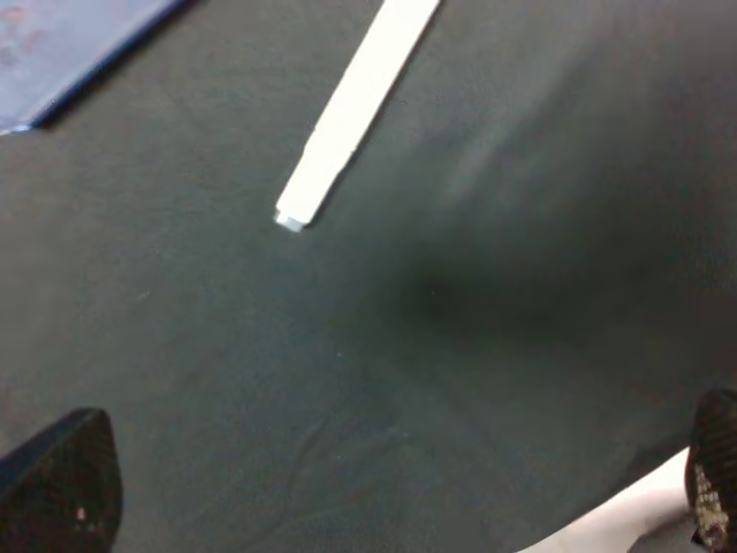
> For this image, determine the depth of the pen @ [358, 104].
(a) 50.0 cm
(b) 25.6 cm
(b)
> What's the lateral misalignment of the pen @ [358, 104] relative to the jaws?
Left: 0.8 cm
